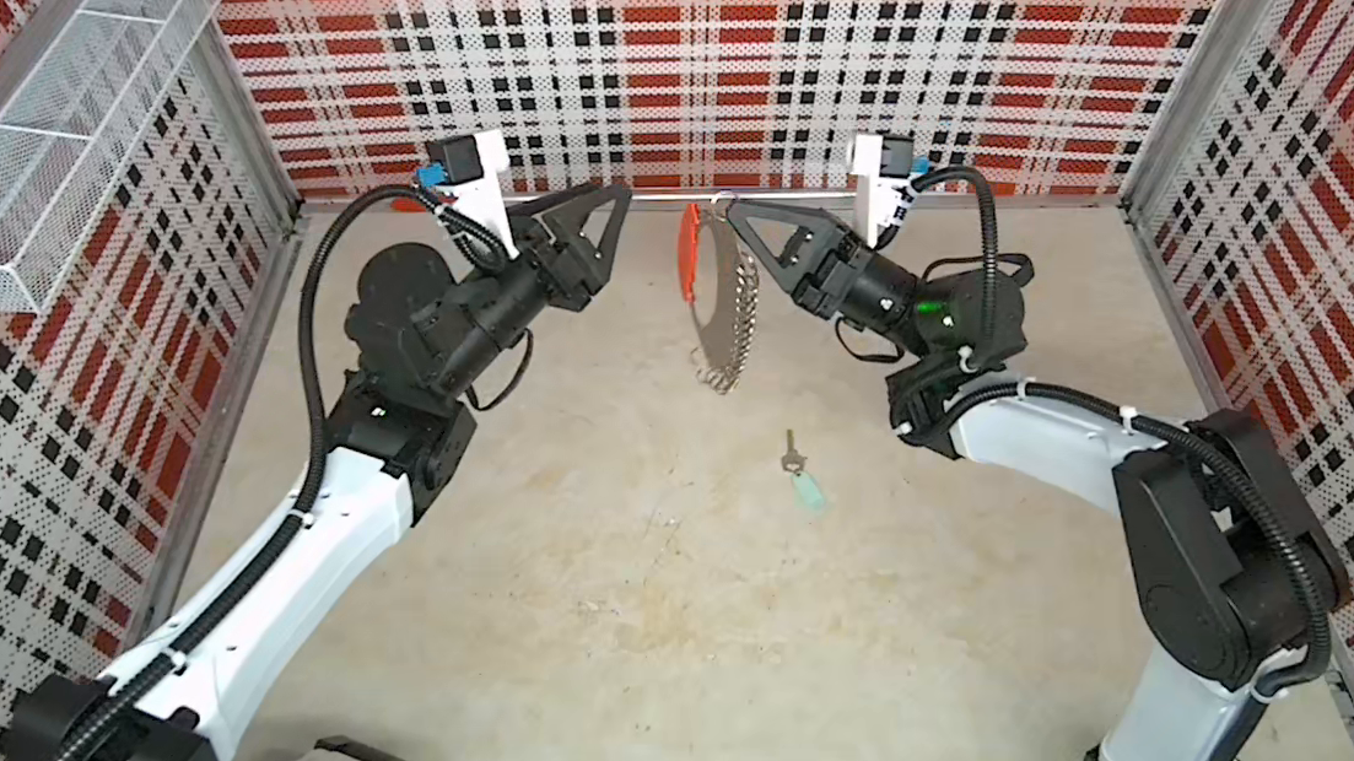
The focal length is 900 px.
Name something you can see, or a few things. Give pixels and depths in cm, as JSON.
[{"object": "small key with teal tag", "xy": [793, 460], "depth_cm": 99.3}]
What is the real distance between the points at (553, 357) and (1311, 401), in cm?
82.7
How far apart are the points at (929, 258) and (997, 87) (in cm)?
57.3
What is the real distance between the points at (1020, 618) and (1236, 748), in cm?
32.9
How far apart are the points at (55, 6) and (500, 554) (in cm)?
65.8
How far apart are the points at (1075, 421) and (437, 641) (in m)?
0.622
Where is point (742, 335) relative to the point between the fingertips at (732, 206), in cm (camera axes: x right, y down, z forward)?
0.9, 10.2, 1.9
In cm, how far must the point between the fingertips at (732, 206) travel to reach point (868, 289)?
12.3
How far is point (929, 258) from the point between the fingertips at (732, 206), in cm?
15.8
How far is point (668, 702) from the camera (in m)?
0.832
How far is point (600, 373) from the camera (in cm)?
106.5
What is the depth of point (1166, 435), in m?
0.529
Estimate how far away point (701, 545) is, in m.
0.923
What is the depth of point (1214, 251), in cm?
111.7
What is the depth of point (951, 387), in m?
0.687
